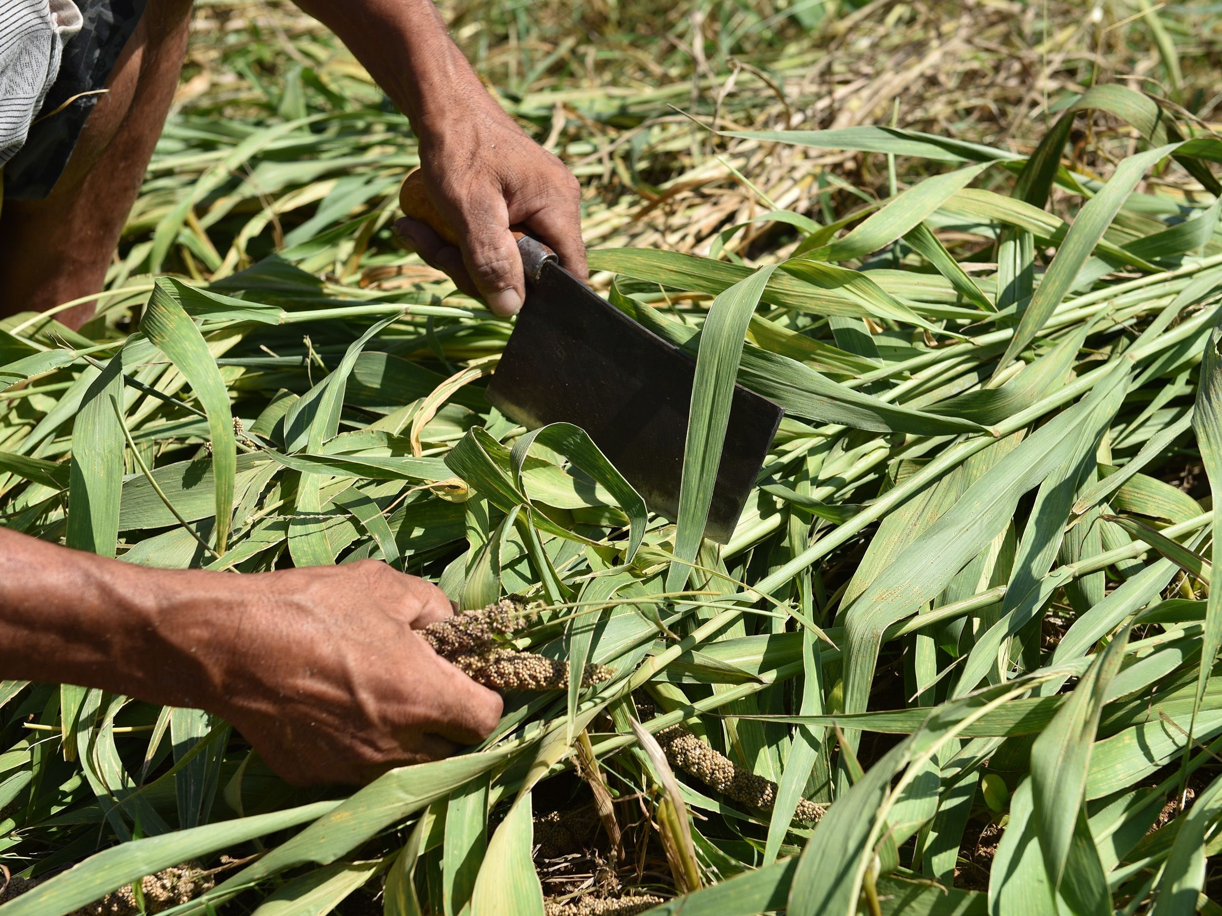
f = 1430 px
What distance is the large cleaver knife at column 611, row 382 from the camera at (cm)? Number only. Answer: 82.6
